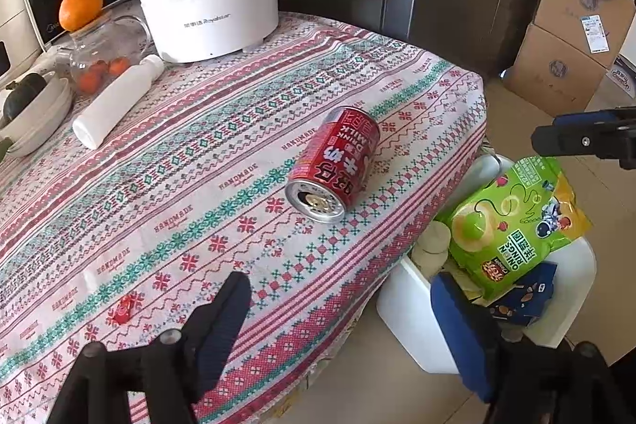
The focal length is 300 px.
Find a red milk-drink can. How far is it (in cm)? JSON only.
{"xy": [336, 163], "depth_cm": 20.1}
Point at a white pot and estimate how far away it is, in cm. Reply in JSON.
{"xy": [209, 15], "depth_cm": 30.4}
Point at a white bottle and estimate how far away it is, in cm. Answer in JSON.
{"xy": [118, 101], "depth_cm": 28.8}
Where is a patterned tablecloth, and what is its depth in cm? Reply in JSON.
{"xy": [170, 187], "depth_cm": 24.7}
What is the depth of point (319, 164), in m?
0.20
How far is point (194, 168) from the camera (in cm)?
26.0
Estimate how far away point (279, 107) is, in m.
0.31
